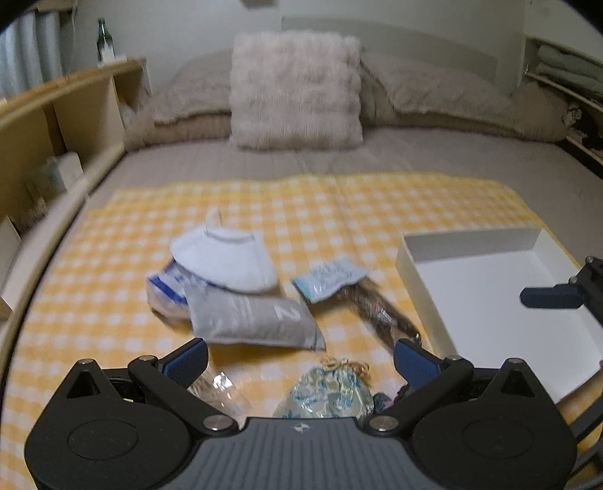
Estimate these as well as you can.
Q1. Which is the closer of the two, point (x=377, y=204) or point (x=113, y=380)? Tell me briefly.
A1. In the depth comparison of point (x=377, y=204) and point (x=113, y=380), the closer one is point (x=113, y=380).

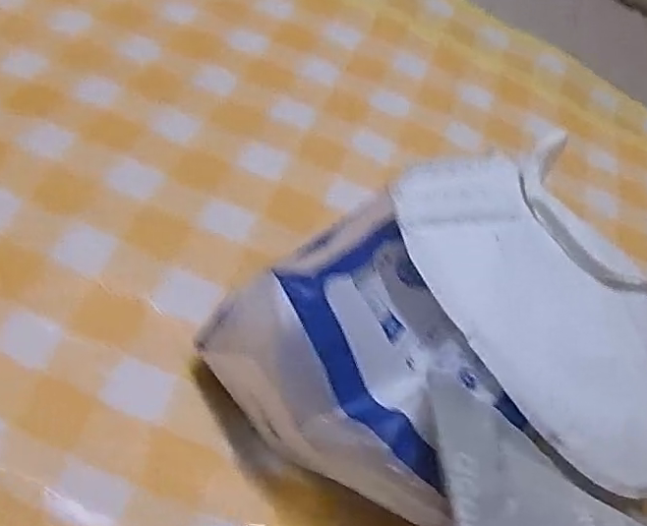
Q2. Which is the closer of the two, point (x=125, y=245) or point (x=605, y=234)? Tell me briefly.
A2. In the depth comparison of point (x=125, y=245) and point (x=605, y=234), the closer one is point (x=125, y=245).

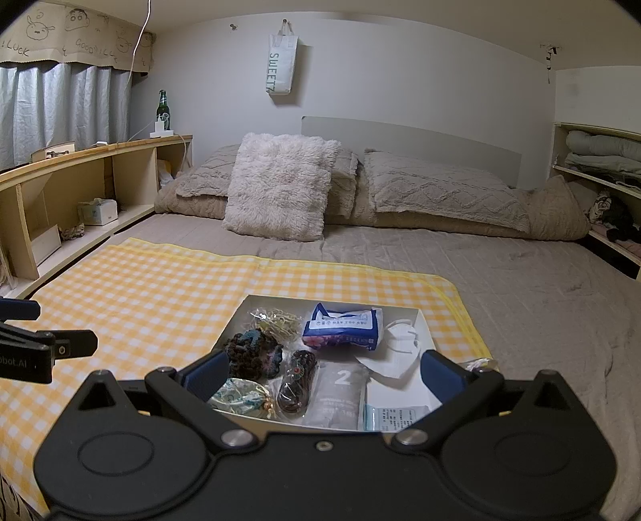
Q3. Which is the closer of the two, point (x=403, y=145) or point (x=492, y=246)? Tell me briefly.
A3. In the depth comparison of point (x=403, y=145) and point (x=492, y=246), the closer one is point (x=492, y=246).

